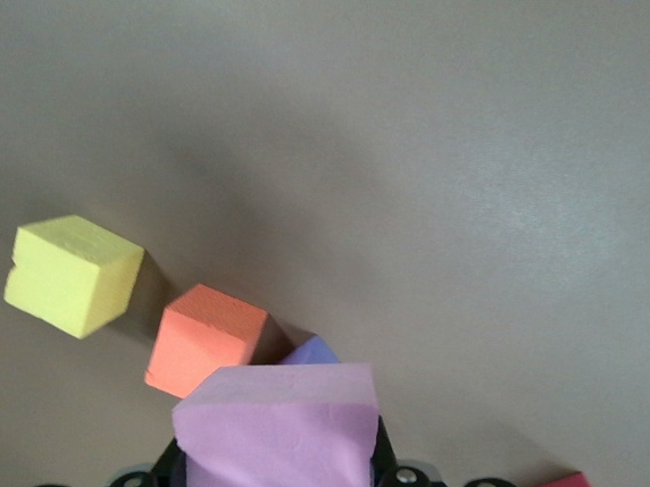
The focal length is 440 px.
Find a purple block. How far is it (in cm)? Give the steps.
Position in the image: (276, 439)
Opposite edges: (188, 454), (372, 454)
Apparent size = 372 - 188 = 184 px
Real size ≈ 5.4 cm
Depth = focal length × real size / apparent size = 440 × 5.4 / 184 = 12.9 cm
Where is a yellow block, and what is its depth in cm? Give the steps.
Position in the image: (72, 278)
Opposite edges: (14, 245), (127, 301)
Apparent size = √((127 - 14)² + (301 - 245)²) = 126 px
Real size ≈ 8.7 cm
Depth = focal length × real size / apparent size = 440 × 8.7 / 126 = 30.4 cm
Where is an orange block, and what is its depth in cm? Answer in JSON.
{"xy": [210, 329], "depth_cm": 29.0}
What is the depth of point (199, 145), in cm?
31.7
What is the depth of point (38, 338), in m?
0.384
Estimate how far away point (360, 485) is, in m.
0.125
